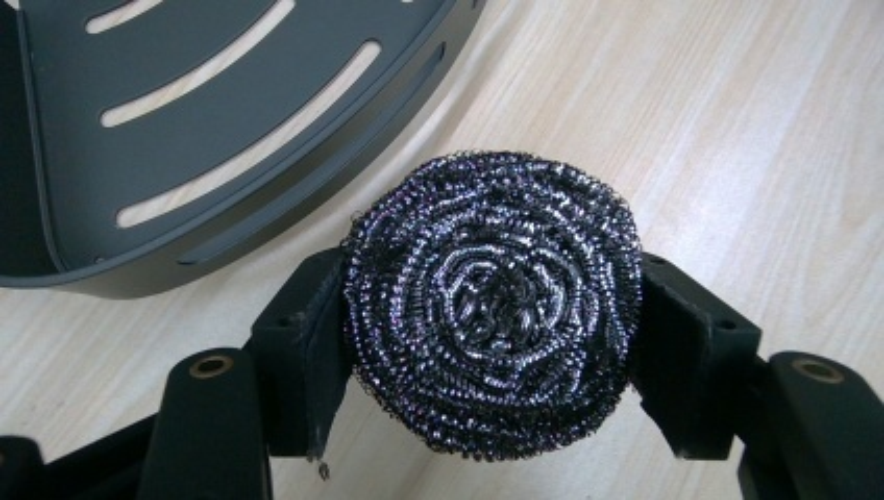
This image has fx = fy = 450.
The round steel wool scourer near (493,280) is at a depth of 0.08 metres.
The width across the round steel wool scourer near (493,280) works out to 0.05 metres.
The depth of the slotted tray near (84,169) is 0.17 metres.
